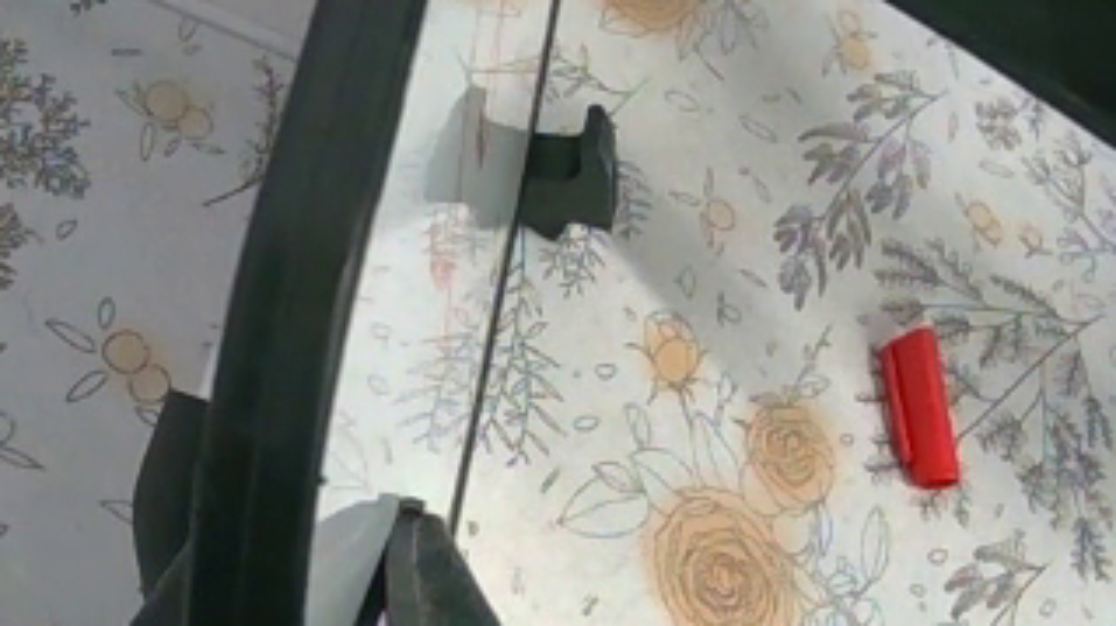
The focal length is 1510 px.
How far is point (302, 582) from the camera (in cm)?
9.4
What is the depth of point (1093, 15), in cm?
27.8
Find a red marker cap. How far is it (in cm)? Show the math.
Location: (921, 414)
Edge pixels: (905, 335), (935, 486)
Size in the image = √((935 − 905)² + (486 − 335)²) = 154 px
Real size ≈ 3.9 cm
Depth = focal length × real size / size in the image = 1510 × 3.9 / 154 = 38.2 cm
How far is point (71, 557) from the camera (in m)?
0.28
